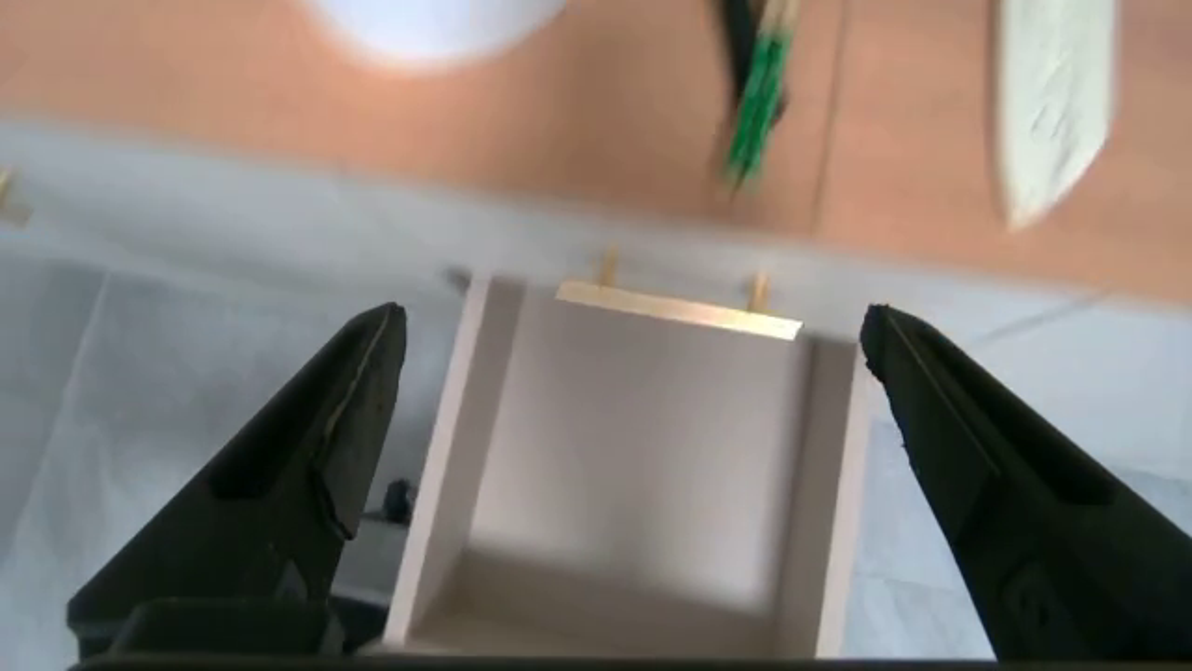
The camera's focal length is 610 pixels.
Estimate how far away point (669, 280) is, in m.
0.341
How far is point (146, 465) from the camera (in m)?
1.074
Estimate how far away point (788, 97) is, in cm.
27.7
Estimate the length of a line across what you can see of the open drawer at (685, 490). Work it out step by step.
Real size ≈ 36.3 cm
Opposite edges: (425, 463), (856, 509)
Apparent size = √((856 − 425)² + (509 − 463)²) = 433 px
